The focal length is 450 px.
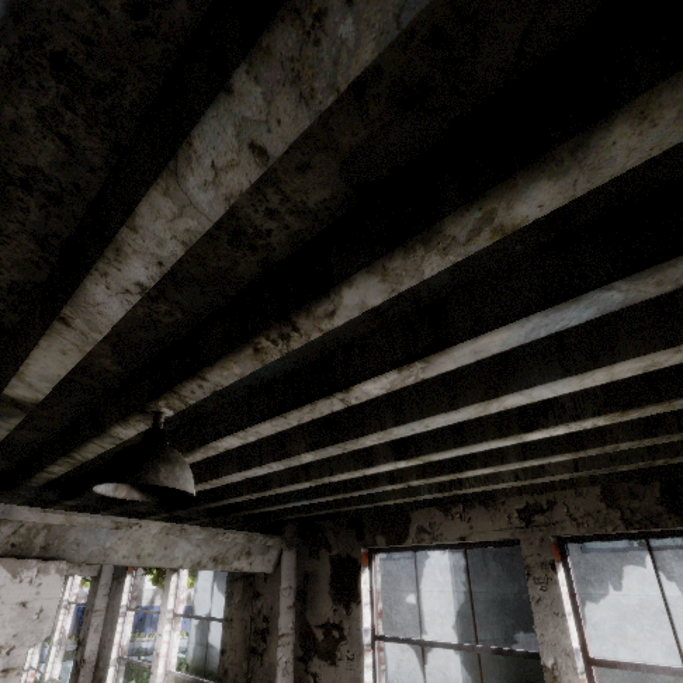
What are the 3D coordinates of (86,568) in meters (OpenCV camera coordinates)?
(-5.26, 4.66, 8.66)

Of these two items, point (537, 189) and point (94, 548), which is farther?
point (94, 548)

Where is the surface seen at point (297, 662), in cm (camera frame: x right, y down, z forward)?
(-51, 354, 479)

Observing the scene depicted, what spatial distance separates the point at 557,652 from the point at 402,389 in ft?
8.27

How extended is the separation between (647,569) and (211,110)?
1400cm

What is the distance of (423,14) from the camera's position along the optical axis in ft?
2.73

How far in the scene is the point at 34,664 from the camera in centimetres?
1101

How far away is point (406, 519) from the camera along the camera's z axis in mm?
4479

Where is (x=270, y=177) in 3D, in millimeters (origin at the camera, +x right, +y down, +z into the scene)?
(-182, -405, 1123)

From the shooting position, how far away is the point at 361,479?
3658 mm

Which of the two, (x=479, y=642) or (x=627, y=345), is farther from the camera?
(x=479, y=642)

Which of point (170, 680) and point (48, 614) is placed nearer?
point (48, 614)

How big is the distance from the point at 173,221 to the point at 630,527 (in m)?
3.60

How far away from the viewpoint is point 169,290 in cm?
151

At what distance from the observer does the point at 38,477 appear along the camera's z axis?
330 cm

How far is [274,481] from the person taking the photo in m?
3.62

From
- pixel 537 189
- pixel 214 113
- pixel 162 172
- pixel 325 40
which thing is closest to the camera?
pixel 325 40

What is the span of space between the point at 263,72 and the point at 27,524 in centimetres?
426

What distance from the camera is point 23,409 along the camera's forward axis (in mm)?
2035

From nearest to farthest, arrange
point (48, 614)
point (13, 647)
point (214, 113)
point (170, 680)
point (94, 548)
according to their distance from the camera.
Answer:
1. point (214, 113)
2. point (13, 647)
3. point (48, 614)
4. point (94, 548)
5. point (170, 680)

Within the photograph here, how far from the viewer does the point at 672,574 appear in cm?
1077

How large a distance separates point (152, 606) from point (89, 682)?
40.7m

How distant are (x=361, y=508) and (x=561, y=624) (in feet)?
6.00
